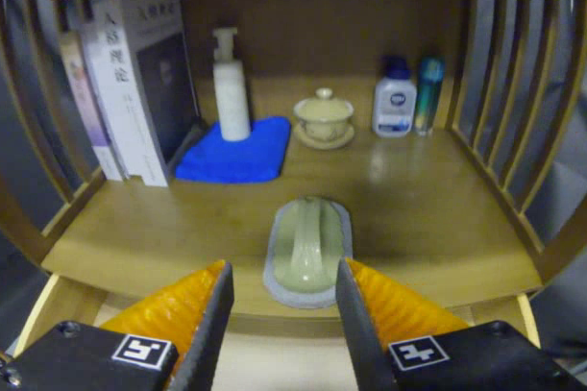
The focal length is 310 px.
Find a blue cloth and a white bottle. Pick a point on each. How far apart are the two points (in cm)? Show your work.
Blue cloth: at (217, 161), depth ≈ 40.2 cm
White bottle: at (396, 89), depth ≈ 42.6 cm
Difference across the image ≈ 27.3 cm
Depth difference = 42.6 − 40.2 = 2.4 cm
Total distance = √(difference across the image² + depth difference²) = √(27.3² + 2.4²) = 27.4 cm
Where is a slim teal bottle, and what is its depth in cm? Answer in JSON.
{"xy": [430, 75], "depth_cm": 41.6}
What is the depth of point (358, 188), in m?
0.373
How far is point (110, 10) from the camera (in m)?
0.252
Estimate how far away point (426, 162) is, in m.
0.414
